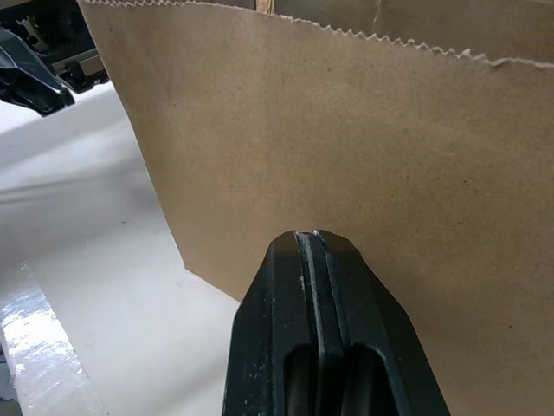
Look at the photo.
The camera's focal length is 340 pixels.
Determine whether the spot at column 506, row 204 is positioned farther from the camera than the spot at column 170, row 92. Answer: no
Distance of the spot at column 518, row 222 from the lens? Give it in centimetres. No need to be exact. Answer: 7 centimetres
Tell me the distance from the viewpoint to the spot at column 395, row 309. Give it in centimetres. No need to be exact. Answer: 7 centimetres
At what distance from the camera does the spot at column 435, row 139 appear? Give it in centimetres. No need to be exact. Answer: 7 centimetres
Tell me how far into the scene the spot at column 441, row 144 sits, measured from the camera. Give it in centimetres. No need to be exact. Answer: 7 centimetres
